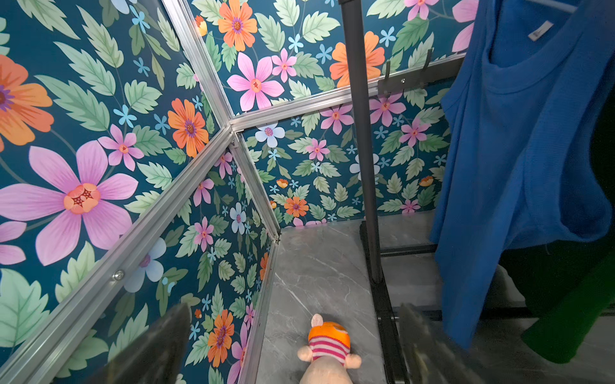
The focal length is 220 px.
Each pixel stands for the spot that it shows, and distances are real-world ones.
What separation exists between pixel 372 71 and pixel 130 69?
47.5cm

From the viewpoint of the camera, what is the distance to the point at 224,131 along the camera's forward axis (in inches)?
22.17

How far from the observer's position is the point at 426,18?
0.43 metres

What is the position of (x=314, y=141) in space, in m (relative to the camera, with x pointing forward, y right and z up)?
(0.609, 0.048, 0.137)

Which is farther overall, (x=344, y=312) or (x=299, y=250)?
(x=299, y=250)

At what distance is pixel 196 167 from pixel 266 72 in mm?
273

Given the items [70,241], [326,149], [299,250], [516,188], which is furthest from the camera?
[299,250]

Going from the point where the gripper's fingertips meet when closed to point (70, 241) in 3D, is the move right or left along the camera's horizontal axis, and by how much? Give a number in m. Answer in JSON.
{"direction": "left", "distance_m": 0.264}

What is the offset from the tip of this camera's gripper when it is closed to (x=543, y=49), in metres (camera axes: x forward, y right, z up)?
(0.084, 0.206, 0.163)

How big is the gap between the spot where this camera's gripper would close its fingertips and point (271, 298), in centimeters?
55.6

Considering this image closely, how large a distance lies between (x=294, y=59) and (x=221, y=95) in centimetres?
20.4

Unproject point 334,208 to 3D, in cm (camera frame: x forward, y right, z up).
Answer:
(73.8, 12.8, -4.7)

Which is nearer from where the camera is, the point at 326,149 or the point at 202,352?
the point at 202,352

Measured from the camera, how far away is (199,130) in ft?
1.64

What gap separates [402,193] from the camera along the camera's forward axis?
68.0cm

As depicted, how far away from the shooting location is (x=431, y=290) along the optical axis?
1.654 feet

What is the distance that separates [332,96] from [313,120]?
0.262ft

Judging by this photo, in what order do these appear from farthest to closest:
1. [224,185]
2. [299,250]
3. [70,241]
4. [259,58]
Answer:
[299,250], [224,185], [259,58], [70,241]

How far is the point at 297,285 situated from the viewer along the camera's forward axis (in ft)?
1.99

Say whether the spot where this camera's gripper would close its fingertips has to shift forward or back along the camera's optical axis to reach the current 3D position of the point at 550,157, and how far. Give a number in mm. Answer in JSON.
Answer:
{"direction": "forward", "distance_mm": 91}

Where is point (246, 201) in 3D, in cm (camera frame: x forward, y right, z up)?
(67.2, -15.8, -2.2)

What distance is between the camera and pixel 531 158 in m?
0.19

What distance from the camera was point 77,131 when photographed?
272 millimetres

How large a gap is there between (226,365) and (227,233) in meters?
0.28

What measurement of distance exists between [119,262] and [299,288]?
0.43m

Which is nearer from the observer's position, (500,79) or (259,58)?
(500,79)

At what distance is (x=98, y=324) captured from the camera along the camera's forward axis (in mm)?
269
